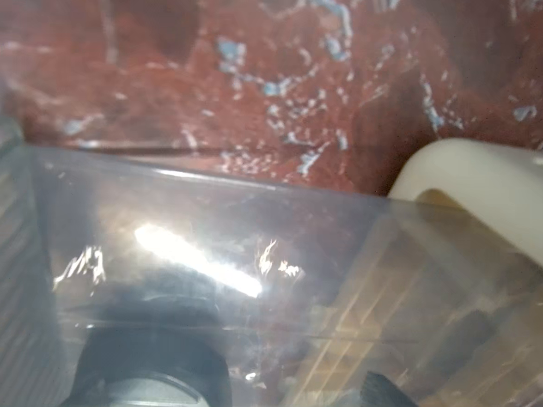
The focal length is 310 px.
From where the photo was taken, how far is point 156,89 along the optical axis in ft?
0.234

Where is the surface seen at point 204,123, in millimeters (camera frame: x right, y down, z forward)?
(-18, -19, 79)

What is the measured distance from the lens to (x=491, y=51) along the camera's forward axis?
9.8 cm

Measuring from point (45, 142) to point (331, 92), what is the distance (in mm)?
73

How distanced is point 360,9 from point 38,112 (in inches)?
3.08

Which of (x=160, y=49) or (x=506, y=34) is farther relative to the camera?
(x=506, y=34)

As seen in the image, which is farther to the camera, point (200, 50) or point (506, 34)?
point (506, 34)

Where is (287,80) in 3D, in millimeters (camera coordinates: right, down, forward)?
(4, -29, 81)

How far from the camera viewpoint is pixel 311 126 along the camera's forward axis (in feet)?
0.298

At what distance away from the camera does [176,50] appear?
6.9cm

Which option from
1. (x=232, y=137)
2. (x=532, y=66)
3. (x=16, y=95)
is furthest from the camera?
(x=532, y=66)

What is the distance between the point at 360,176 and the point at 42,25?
0.303 ft

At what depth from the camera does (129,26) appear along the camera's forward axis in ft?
0.208

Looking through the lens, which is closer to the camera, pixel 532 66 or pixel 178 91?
pixel 178 91

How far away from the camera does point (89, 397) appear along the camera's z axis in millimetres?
78

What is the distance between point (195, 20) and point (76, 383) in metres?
0.095

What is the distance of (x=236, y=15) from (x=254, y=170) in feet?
0.123

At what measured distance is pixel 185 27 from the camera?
0.220ft

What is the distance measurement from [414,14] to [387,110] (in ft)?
0.074

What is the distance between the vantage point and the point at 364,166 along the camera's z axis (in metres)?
0.105

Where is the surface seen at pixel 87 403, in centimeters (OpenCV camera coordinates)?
(-4.9, 5.0, 7.6)

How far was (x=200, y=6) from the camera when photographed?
6.6 centimetres

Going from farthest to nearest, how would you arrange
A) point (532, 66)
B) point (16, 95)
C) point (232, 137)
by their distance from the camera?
point (532, 66) > point (232, 137) > point (16, 95)
